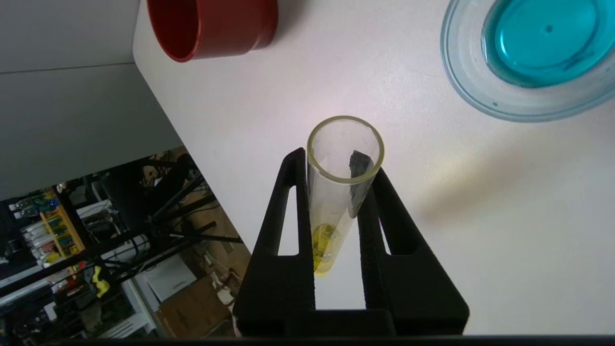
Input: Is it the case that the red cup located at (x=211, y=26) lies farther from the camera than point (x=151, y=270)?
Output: Nope
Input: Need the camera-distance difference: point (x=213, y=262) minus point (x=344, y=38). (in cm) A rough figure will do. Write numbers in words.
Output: Two hundred twenty-six centimetres
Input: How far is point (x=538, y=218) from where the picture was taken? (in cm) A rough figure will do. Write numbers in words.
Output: Twenty-one centimetres
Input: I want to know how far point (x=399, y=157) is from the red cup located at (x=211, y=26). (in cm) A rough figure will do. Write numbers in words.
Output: Eighteen centimetres
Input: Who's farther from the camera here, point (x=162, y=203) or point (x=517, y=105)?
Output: Point (x=162, y=203)
